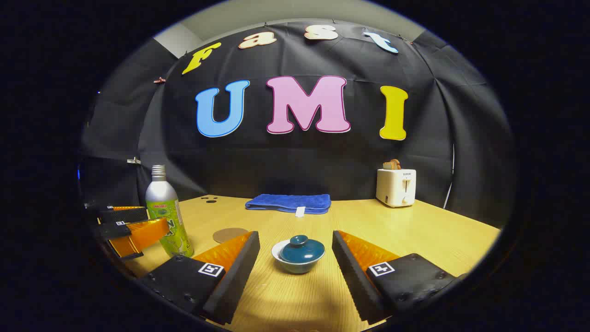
1. How far from the camera would you say the boxy cream toaster @ 396,186 is? I need it in inches. A rough figure will do.
~20 inches
2. Now determine: the teacup @ 297,255 or the coaster @ 229,234, which is farther from the camera?
the coaster
3. 13 inches: is pixel 297,155 farther than that from the camera?
yes
4. I need to know: is the folded blue terry towel @ 289,203 over 10 inches from the camera?
yes
5. I'd like the distance from the camera to pixel 256,202. I need it in inches. A rough figure will do.
~24 inches
